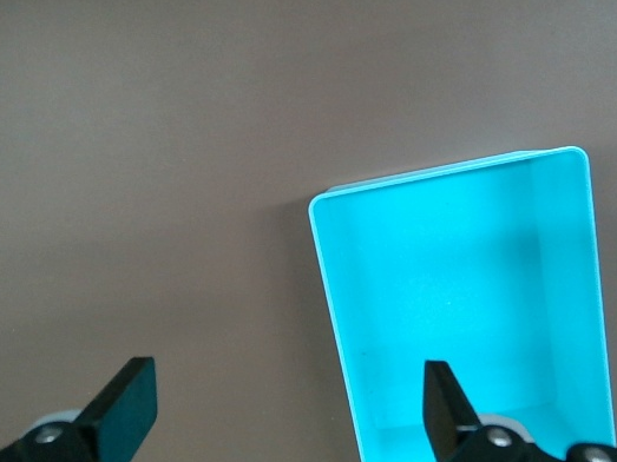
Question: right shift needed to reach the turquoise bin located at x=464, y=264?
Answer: yes

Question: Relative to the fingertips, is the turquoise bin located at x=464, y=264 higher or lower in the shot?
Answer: higher

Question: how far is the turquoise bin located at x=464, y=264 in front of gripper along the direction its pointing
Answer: 337 mm

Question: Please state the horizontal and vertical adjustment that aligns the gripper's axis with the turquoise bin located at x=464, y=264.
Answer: right by 169 mm, down by 46 mm

